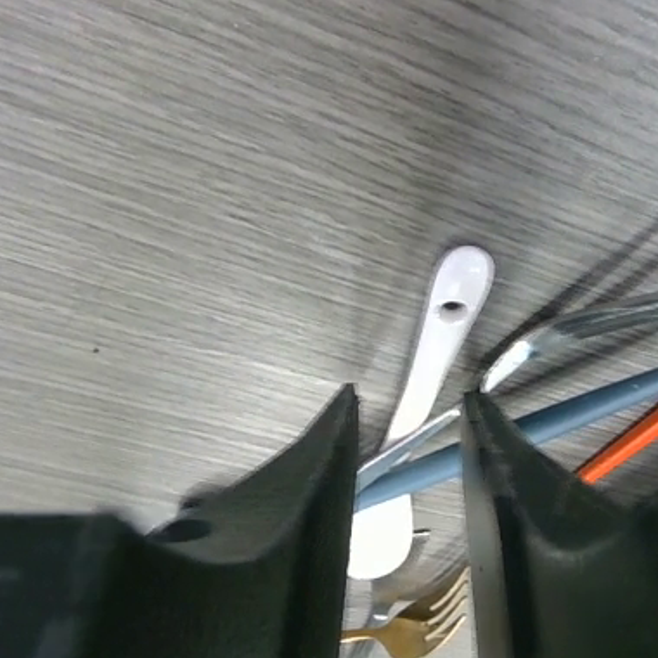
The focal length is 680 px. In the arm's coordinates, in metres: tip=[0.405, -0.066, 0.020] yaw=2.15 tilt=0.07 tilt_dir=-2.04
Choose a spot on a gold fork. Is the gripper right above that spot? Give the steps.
Gold fork: at (412, 634)
Spot straight below the gripper: (416, 390)
Offset right in the image ≈ -0.003 m
Offset up in the image ≈ -0.146 m
Image right, in the arm's axes = (cos(yaw), sin(yaw)) = (cos(2.15), sin(2.15)) = (-0.547, 0.837)
Image up, in the arm's axes = (-sin(yaw), cos(yaw)) = (-0.837, -0.547)
Move = offset right * image right + offset up * image up = -0.003 * (-0.547, 0.837) + (-0.146) * (-0.837, -0.547) = (0.124, 0.077) m
Target = tip + move = (0.405, -0.066) + (0.124, 0.077) = (0.529, 0.011) m
Distance to move = sqrt(0.124^2 + 0.077^2) = 0.146 m
Lined up (within 0.02 m)? 0.146 >= 0.02, so no
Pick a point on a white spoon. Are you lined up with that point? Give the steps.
White spoon: at (447, 329)
Spot straight below the gripper: (416, 390)
Offset right in the image ≈ 0.006 m
Offset up in the image ≈ 0.020 m
Image right, in the arm's axes = (cos(yaw), sin(yaw)) = (cos(2.15), sin(2.15)) = (-0.547, 0.837)
Image up, in the arm's axes = (-sin(yaw), cos(yaw)) = (-0.837, -0.547)
Move = offset right * image right + offset up * image up = 0.006 * (-0.547, 0.837) + 0.020 * (-0.837, -0.547) = (-0.020, -0.006) m
Target = tip + move = (0.405, -0.066) + (-0.020, -0.006) = (0.385, -0.072) m
Distance to move = sqrt((-0.020)^2 + (-0.006)^2) = 0.021 m
Lined up (within 0.02 m)? 0.021 >= 0.02, so no
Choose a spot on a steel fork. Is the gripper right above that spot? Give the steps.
Steel fork: at (603, 319)
Spot straight below the gripper: (416, 390)
Offset right in the image ≈ 0.037 m
Offset up in the image ≈ 0.022 m
Image right, in the arm's axes = (cos(yaw), sin(yaw)) = (cos(2.15), sin(2.15)) = (-0.547, 0.837)
Image up, in the arm's axes = (-sin(yaw), cos(yaw)) = (-0.837, -0.547)
Move = offset right * image right + offset up * image up = 0.037 * (-0.547, 0.837) + 0.022 * (-0.837, -0.547) = (-0.039, 0.019) m
Target = tip + move = (0.405, -0.066) + (-0.039, 0.019) = (0.366, -0.047) m
Distance to move = sqrt((-0.039)^2 + 0.019^2) = 0.043 m
Lined up (within 0.02 m)? 0.043 >= 0.02, so no
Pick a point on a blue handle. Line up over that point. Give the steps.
Blue handle: at (613, 399)
Spot straight below the gripper: (416, 390)
Offset right in the image ≈ 0.043 m
Offset up in the image ≈ 0.002 m
Image right, in the arm's axes = (cos(yaw), sin(yaw)) = (cos(2.15), sin(2.15)) = (-0.547, 0.837)
Image up, in the arm's axes = (-sin(yaw), cos(yaw)) = (-0.837, -0.547)
Move = offset right * image right + offset up * image up = 0.043 * (-0.547, 0.837) + 0.002 * (-0.837, -0.547) = (-0.025, 0.035) m
Target = tip + move = (0.405, -0.066) + (-0.025, 0.035) = (0.380, -0.031) m
Distance to move = sqrt((-0.025)^2 + 0.035^2) = 0.043 m
Lined up before the move (within 0.02 m)? 0.043 >= 0.02, so no
